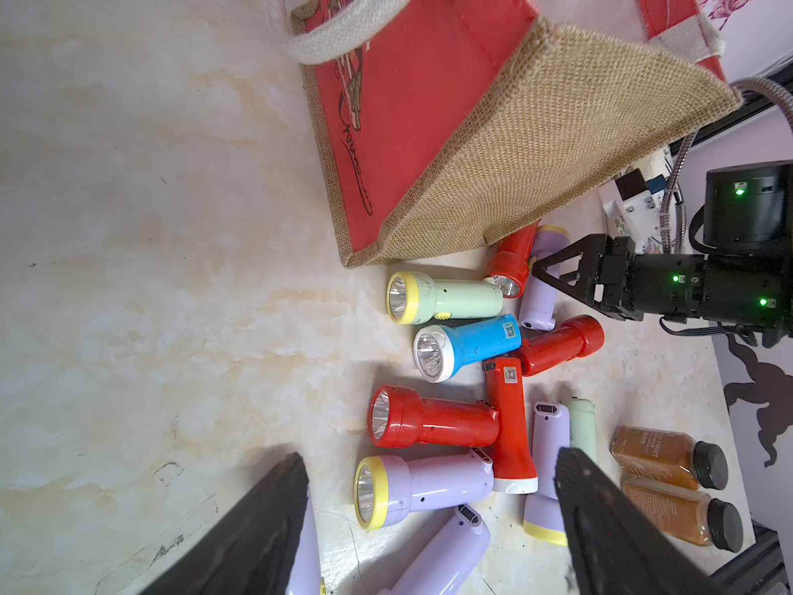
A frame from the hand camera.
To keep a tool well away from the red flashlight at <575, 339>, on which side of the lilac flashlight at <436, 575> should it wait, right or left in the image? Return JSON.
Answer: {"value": "left"}
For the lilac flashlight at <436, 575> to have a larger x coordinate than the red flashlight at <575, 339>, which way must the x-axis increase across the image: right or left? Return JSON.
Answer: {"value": "left"}
